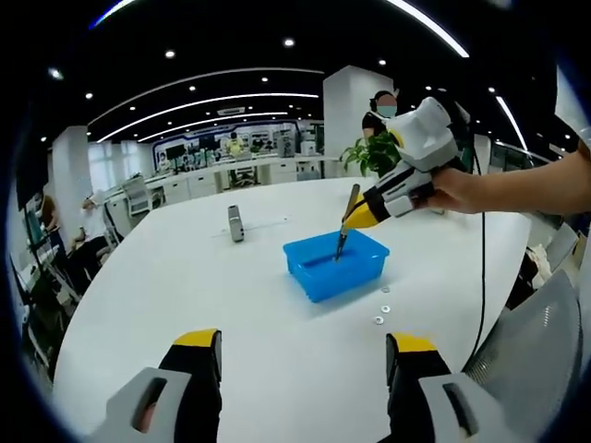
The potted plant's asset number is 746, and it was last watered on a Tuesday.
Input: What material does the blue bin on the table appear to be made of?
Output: The blue bin appears to be made of plastic.
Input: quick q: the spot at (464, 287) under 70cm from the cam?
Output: Yes
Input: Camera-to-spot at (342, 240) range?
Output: Approximately 28.0cm.
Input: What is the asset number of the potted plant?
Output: The asset number of the potted plant is 746.
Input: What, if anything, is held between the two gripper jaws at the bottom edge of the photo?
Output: Nothing is held between the two jaws at the bottom edge of the photo.
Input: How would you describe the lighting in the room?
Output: Bright, artificial ceiling lighting
